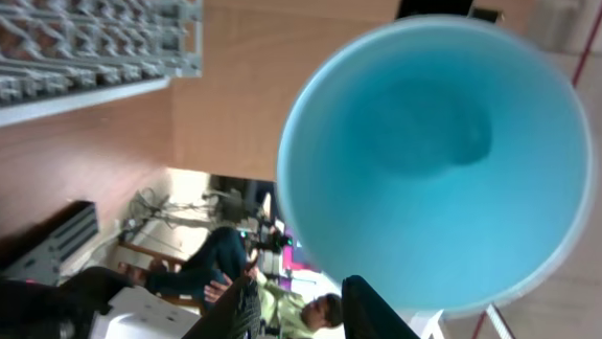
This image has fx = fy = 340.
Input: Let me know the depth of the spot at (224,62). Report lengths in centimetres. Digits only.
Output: 79.6
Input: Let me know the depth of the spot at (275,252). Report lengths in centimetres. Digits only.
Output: 254.6
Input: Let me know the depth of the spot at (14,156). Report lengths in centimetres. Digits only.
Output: 41.2
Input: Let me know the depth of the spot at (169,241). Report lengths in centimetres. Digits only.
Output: 261.8
